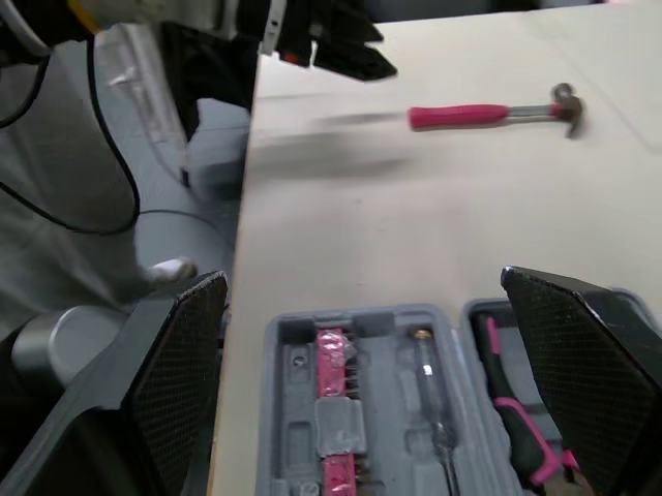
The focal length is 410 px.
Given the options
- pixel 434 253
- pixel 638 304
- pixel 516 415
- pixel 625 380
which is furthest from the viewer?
pixel 434 253

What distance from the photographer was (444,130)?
42.5 cm

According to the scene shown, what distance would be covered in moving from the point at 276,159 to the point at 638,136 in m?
0.36

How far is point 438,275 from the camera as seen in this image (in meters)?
0.31

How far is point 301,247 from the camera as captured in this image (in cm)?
34.2

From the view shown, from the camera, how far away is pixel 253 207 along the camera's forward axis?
0.38m

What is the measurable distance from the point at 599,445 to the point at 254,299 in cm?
26.6

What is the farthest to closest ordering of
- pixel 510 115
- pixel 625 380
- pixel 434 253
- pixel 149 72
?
1. pixel 149 72
2. pixel 510 115
3. pixel 434 253
4. pixel 625 380

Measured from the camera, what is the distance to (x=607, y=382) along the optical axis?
0.07 m

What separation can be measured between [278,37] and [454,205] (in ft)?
0.68

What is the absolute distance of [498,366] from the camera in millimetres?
245

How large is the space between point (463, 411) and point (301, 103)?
0.38 m

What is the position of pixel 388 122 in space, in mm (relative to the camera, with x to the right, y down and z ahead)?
(63, -140, 441)

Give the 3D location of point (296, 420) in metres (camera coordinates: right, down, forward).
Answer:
(-0.020, 0.102, 0.244)

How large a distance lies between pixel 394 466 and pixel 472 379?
67 mm

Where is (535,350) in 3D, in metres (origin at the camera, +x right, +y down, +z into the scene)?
(0.045, 0.022, 0.088)

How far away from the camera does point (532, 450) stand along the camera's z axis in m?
0.21

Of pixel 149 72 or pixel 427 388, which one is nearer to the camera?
pixel 427 388

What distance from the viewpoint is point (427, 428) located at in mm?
232

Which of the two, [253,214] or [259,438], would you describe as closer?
[259,438]

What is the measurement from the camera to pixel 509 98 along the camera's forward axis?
456 mm

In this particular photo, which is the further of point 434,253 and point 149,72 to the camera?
point 149,72

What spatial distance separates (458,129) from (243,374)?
0.32 meters
